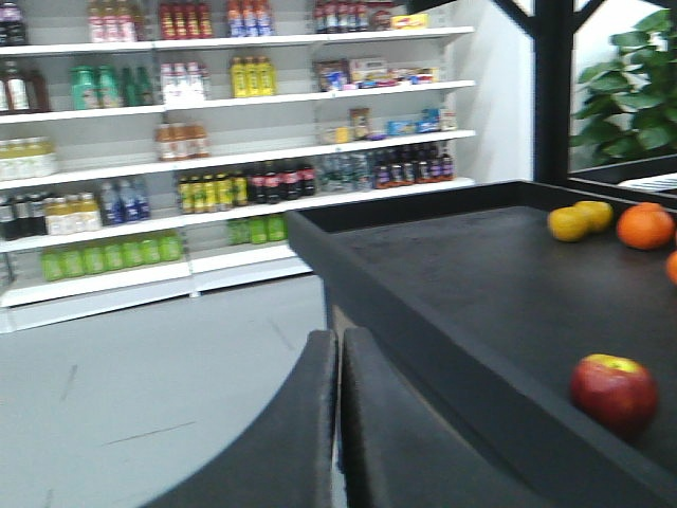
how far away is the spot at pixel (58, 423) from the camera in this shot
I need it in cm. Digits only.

177.3

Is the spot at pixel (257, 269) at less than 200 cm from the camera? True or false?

False

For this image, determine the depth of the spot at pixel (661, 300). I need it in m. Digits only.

0.850

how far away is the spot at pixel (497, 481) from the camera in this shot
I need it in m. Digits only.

0.064

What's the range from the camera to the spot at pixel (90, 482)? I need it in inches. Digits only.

58.6

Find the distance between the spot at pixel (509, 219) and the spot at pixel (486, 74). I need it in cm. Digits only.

211.3

